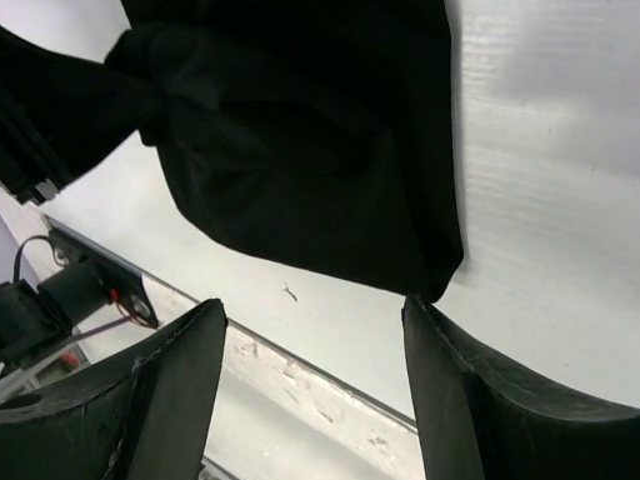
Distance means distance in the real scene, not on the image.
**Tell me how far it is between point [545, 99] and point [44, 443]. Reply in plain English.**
Point [545, 99] and point [44, 443] sit about 16.3cm from each other.

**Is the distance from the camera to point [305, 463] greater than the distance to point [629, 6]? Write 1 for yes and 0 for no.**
1

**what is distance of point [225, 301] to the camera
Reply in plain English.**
In this image, the depth of point [225, 301] is roughly 41.5cm.

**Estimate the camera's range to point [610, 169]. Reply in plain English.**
From where the picture was taken, point [610, 169] is about 15.9cm away.

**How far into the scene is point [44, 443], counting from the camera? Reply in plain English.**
In this image, the depth of point [44, 443] is roughly 5.6cm.

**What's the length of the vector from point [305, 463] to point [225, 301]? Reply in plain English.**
Measured point to point, point [305, 463] and point [225, 301] are 24.0cm apart.

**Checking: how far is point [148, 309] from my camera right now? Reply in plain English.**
Point [148, 309] lies at roughly 55.0cm from the camera.

